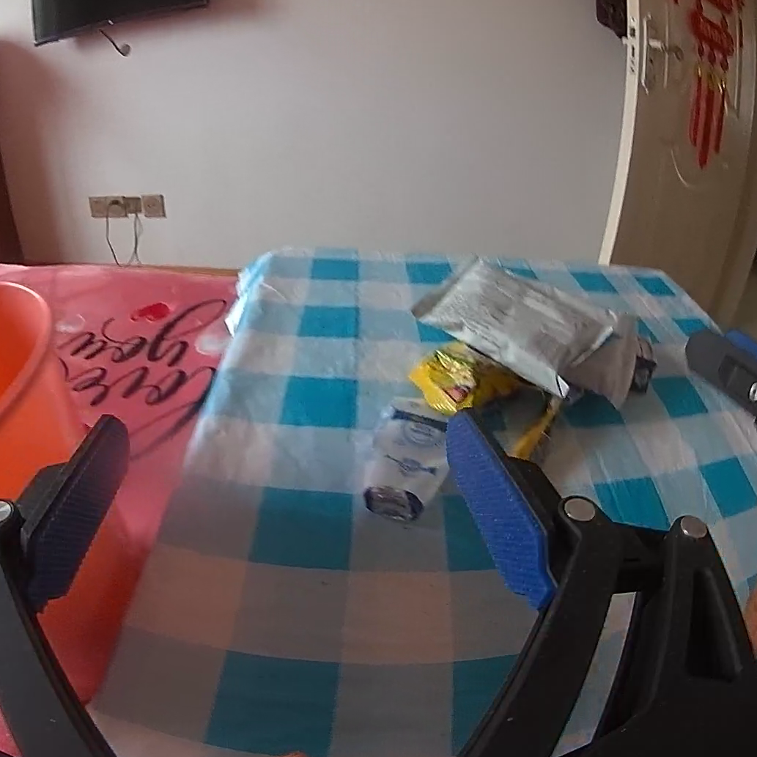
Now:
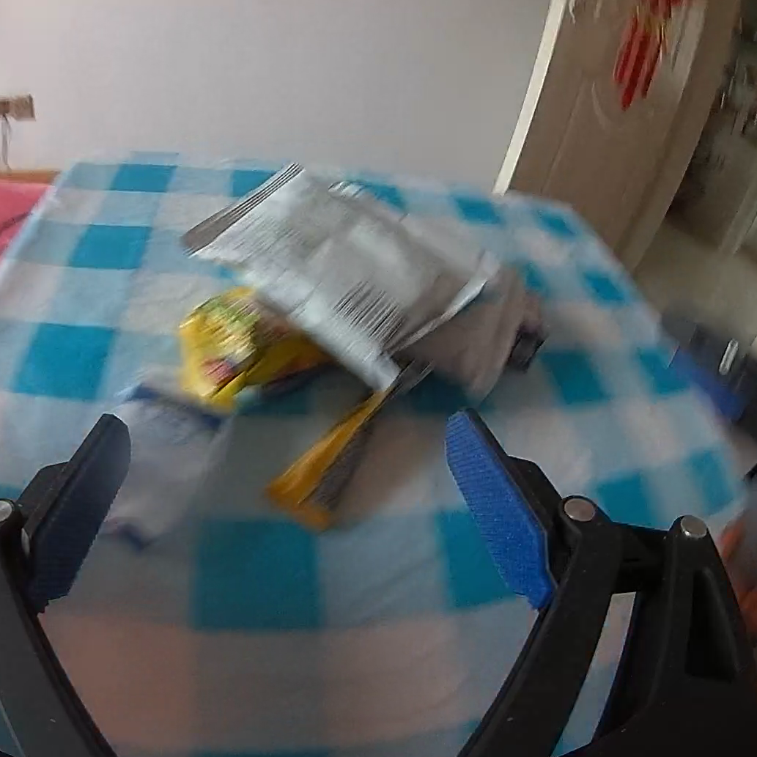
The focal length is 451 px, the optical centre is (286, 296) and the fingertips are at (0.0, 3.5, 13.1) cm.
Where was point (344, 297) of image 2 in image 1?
[529, 342]
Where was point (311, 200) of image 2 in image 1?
[493, 280]
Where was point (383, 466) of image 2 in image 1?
[559, 458]
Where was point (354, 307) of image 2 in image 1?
[536, 348]
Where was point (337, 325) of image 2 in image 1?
[527, 360]
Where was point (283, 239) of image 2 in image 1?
[483, 307]
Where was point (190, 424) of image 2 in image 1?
[436, 433]
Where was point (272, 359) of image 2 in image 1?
[485, 388]
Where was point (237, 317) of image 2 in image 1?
[458, 361]
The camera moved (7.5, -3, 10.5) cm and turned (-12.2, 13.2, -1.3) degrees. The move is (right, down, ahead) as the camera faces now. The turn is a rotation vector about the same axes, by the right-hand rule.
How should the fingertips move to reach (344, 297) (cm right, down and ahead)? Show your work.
In image 1: (529, 342)
Lens distortion: too large to triangulate
Depth ≈ 21.2 cm
Right of the camera = (x − centre x) × depth / focal length = (344 − 286) × 21.2 / 451 = 2.7 cm
Down from the camera = (y − centre y) × depth / focal length = (297 − 296) × 21.2 / 451 = 0.0 cm
From the fingertips = (right, down, depth) − fingertips = (2.7, 0.0, 21.2) − (0.0, 3.5, 13.1) = (2.7, -3.5, 8.1) cm
Between the fingers? no
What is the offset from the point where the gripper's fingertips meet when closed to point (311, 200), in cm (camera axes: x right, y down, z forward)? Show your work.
In image 1: (493, 280)
Lens distortion: too large to triangulate
Depth ≈ 26.0 cm
Right of the camera ≈ 1.5 cm
Down from the camera ≈ -5.7 cm
From the fingertips = (right, down, depth) − fingertips = (1.5, -5.7, 26.0) − (0.0, 3.5, 13.1) = (1.5, -9.2, 12.9) cm
Between the fingers? no
